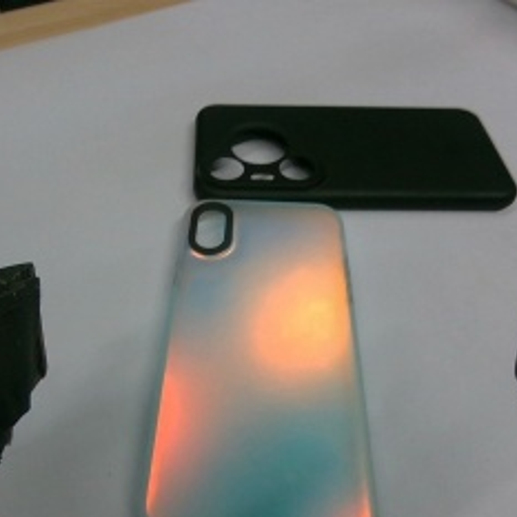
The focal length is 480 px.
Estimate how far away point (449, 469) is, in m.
0.167
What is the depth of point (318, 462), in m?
0.159
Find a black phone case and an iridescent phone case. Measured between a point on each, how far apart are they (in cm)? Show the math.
Black phone case: pixel (365, 156), depth ≈ 25.2 cm
Iridescent phone case: pixel (260, 389), depth ≈ 17.3 cm
Difference across the image ≈ 11.7 cm
Depth difference = 25.2 - 17.3 = 7.9 cm
Straight-line distance = √(difference across the image² + depth difference²) = √(11.7² + 7.9²) = 14.1 cm
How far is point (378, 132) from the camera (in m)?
0.265
